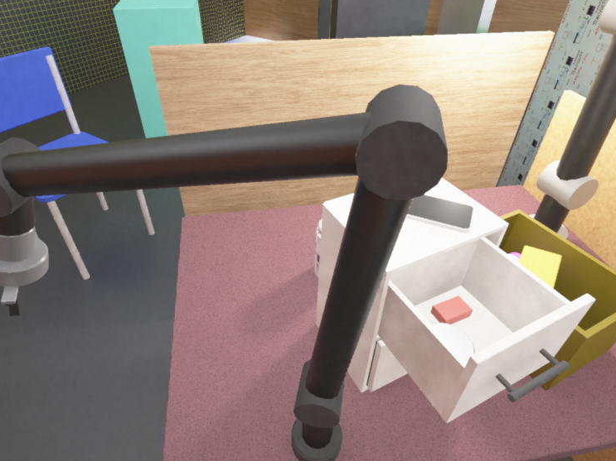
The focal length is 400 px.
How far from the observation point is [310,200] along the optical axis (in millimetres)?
1373

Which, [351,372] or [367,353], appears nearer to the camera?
[367,353]

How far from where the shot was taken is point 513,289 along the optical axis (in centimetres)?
64.6

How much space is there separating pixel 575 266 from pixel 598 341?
176 mm

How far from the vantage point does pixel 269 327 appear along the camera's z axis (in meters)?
0.876

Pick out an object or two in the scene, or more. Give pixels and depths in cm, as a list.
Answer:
- phone [442, 213]: 65.1 cm
- block [451, 310]: 68.2 cm

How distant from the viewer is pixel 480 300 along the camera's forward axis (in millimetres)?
720

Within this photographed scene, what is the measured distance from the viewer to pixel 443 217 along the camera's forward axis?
2.109 feet

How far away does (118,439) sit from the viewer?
1.279 m

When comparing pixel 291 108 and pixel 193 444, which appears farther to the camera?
pixel 291 108

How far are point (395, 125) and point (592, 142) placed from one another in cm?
87.2

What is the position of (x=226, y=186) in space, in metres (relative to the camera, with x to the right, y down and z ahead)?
(-0.260, -0.141, 1.274)

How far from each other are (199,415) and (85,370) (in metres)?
0.983

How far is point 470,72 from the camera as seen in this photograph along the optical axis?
3.897 ft

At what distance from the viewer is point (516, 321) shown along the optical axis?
660 mm

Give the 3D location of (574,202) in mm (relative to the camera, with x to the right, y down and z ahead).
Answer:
(659, -70, 1003)

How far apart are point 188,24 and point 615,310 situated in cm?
240.3

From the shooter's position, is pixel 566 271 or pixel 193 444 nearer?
pixel 193 444
